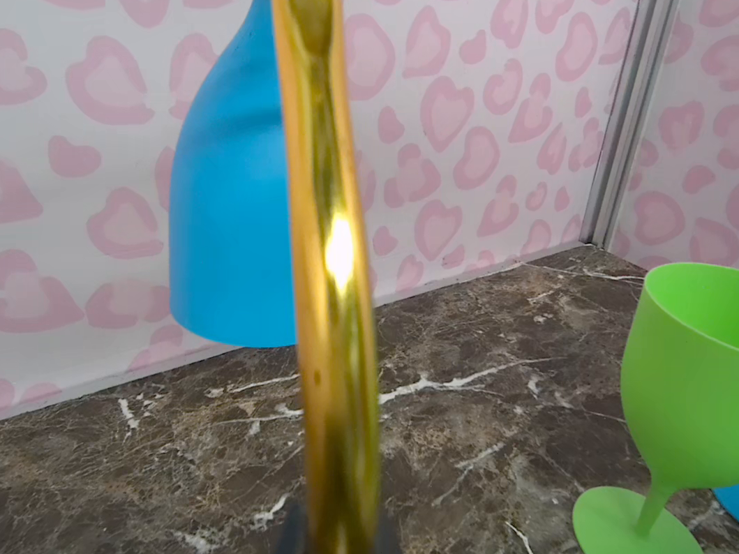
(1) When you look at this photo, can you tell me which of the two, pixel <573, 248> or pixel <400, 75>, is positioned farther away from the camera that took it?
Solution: pixel <573, 248>
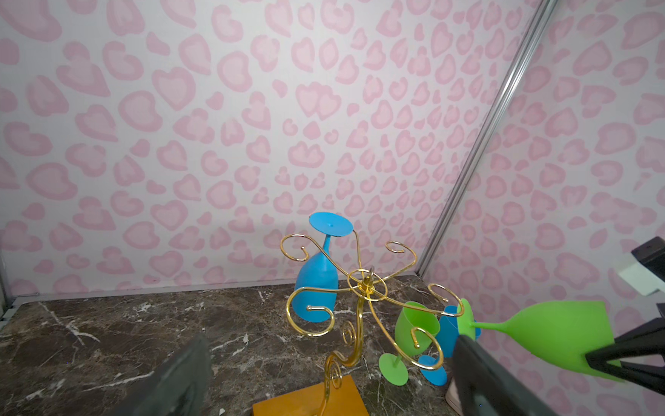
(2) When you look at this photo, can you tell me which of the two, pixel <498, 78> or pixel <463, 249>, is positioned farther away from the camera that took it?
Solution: pixel <463, 249>
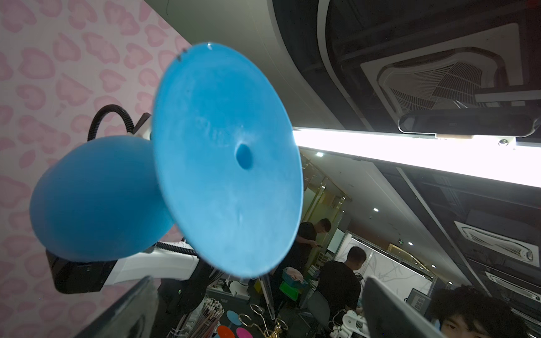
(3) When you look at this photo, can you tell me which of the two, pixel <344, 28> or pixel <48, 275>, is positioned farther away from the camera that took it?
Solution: pixel <344, 28>
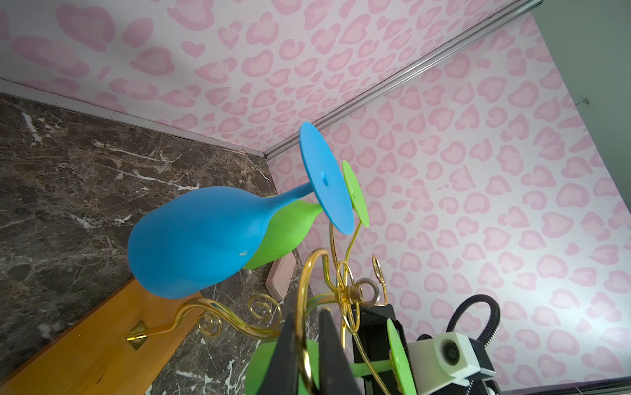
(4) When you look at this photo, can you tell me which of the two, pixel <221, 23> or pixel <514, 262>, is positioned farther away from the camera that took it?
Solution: pixel <514, 262>
